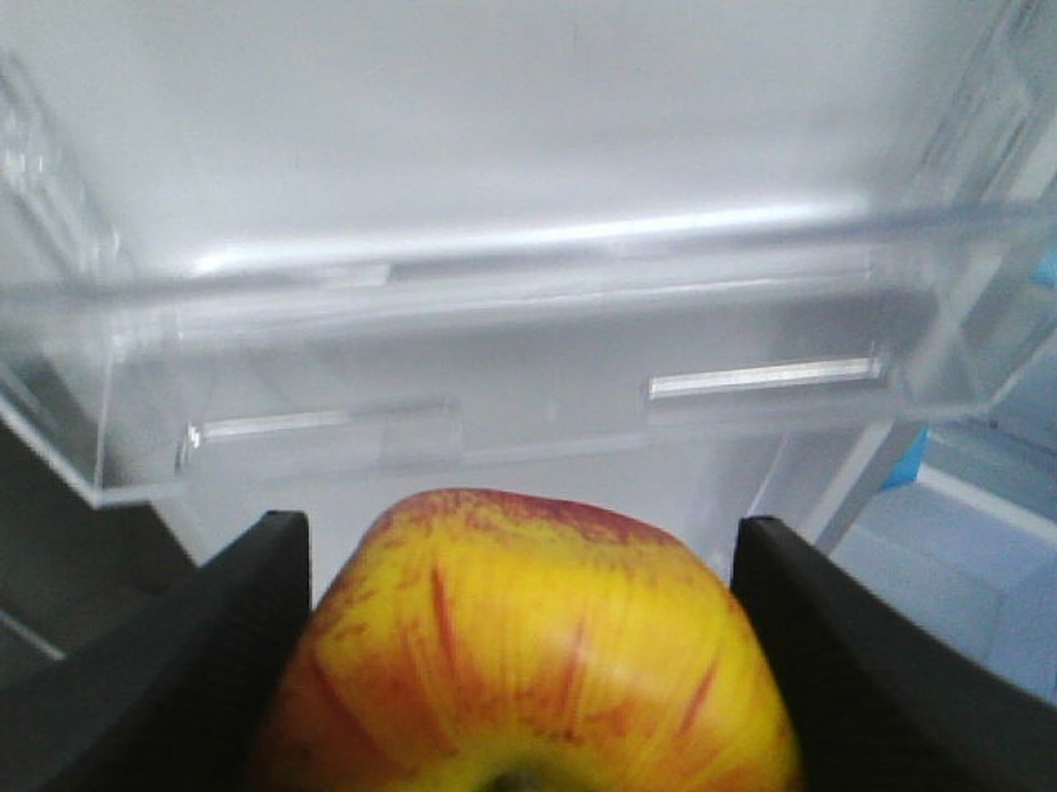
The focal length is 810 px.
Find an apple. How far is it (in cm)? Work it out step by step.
Pixel: (507, 642)
Endpoints: (301, 641), (755, 641)
Size in the image = 755 − 301 = 454 px
Actual size ≈ 4.7 cm
Distance from the camera = focal length × actual size / size in the image = 810 × 4.7 / 454 = 8.4 cm
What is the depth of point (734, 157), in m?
0.29
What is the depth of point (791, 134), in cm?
28.9
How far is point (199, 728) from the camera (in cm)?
6.6
